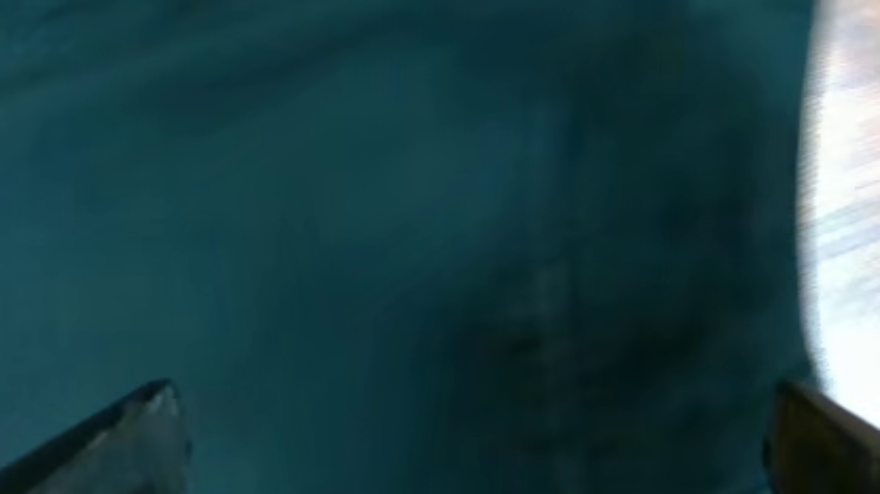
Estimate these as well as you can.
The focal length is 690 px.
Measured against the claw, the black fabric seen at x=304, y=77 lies left.
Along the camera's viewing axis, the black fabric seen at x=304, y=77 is 21.6 centimetres out.
